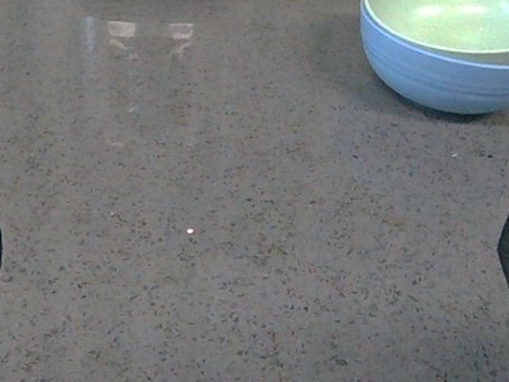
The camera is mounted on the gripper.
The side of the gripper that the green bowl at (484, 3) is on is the right.
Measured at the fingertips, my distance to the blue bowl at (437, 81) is thirty-one centimetres.
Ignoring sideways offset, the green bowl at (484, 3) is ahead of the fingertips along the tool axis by thirty-five centimetres.
